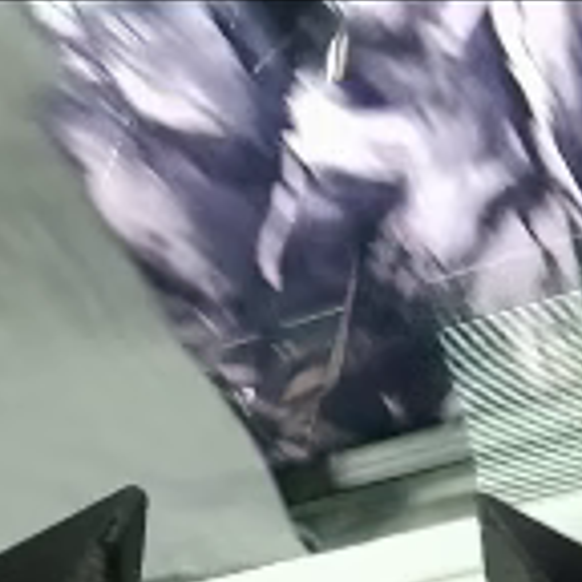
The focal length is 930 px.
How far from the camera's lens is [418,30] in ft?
0.723

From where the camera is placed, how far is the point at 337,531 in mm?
338

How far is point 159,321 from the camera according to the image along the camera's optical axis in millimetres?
279

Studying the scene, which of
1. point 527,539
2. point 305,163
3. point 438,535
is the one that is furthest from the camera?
point 438,535

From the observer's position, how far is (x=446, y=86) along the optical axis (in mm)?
229

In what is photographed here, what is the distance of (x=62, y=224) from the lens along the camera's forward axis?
0.259 m

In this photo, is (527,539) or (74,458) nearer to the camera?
(527,539)

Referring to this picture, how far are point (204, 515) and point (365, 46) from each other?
185 millimetres

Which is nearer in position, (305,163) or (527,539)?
(527,539)

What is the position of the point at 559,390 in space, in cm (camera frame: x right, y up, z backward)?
(8.4, -3.1, -28.9)

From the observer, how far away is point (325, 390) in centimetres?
29.4

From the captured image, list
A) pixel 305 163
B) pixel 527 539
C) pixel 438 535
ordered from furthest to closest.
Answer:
pixel 438 535 > pixel 305 163 > pixel 527 539

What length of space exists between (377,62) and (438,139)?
0.084 ft

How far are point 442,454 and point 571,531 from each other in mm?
63

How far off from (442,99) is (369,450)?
12.8 cm

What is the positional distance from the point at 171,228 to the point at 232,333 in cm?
4.0

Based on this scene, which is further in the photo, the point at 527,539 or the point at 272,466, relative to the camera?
the point at 272,466

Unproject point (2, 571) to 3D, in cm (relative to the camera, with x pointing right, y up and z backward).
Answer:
(-3.8, -3.7, -12.0)

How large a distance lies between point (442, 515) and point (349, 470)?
0.041 metres

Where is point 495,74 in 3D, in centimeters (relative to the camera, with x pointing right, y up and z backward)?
(4.8, 5.1, -22.6)

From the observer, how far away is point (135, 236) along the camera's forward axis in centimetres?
26.1

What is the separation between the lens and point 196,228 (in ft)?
0.845

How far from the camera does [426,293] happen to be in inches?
10.54
